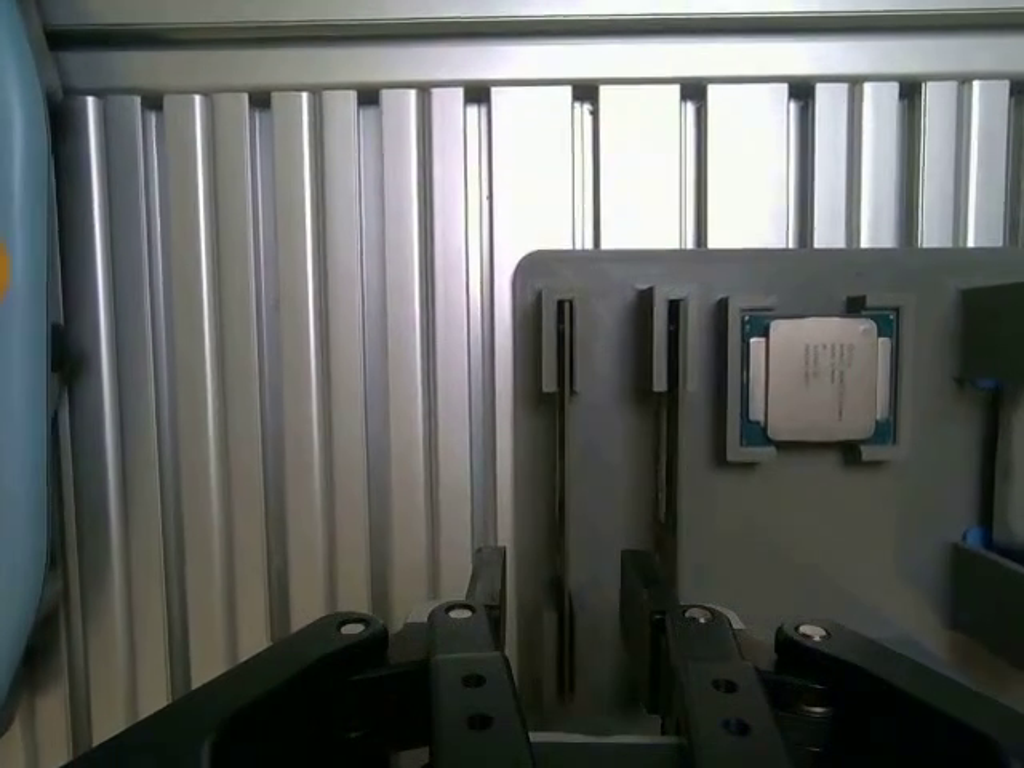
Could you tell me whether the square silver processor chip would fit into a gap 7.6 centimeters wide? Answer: yes
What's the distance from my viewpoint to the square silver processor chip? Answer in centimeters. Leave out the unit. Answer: 21.3
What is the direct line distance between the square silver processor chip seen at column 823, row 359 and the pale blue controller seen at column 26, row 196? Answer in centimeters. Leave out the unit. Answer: 26.3
